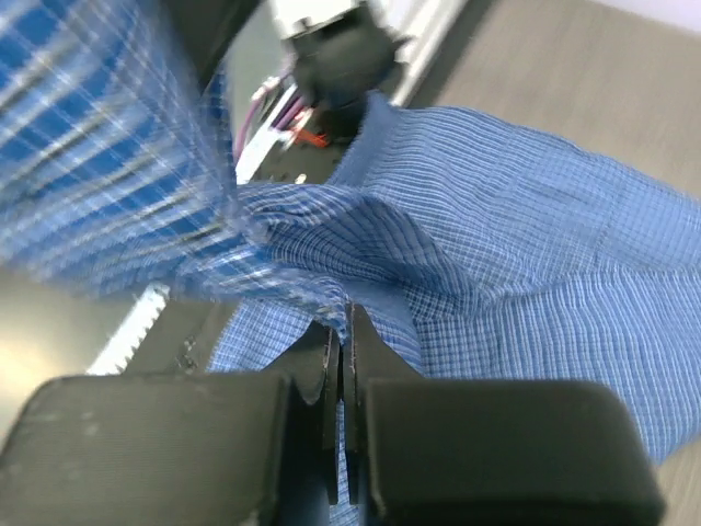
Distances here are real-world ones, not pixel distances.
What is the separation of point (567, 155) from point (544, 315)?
176mm

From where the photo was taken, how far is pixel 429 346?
15.17 inches

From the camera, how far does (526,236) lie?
0.42 metres

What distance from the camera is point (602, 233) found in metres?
0.42

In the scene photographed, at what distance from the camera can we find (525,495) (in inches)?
1.16

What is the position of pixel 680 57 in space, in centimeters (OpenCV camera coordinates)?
(36.6, -22.9, 47.4)

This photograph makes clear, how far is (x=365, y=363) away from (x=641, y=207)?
44.4 cm

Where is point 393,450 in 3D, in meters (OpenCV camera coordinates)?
(0.003, 0.014, 0.032)

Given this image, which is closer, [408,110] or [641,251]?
[641,251]

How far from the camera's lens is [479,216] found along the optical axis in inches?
17.10

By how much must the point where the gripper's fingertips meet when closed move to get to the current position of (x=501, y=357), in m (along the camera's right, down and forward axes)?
(0.137, 0.068, 0.236)

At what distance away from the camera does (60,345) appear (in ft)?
1.40

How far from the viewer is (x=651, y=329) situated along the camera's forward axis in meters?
0.39

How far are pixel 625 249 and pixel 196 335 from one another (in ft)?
1.39

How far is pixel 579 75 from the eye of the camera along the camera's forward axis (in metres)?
0.48

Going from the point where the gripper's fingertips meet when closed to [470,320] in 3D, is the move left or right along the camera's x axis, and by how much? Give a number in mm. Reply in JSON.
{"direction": "right", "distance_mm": 112}

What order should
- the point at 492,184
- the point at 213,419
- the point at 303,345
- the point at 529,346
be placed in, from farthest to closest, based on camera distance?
the point at 492,184
the point at 529,346
the point at 303,345
the point at 213,419

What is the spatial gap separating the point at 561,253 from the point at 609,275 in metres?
0.05

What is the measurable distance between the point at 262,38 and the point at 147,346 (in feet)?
1.29

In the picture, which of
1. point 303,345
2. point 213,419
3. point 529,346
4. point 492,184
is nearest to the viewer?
point 213,419

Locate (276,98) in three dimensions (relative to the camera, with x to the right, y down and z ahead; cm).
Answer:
(-8.8, -19.2, 49.9)

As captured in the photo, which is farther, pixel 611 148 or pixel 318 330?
pixel 611 148

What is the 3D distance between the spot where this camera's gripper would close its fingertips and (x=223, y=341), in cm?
28.6

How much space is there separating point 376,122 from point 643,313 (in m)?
0.32

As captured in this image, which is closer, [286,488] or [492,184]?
[286,488]

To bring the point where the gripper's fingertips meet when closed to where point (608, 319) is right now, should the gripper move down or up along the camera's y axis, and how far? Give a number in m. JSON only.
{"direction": "down", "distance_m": 0.034}

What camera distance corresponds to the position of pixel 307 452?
5.4 centimetres
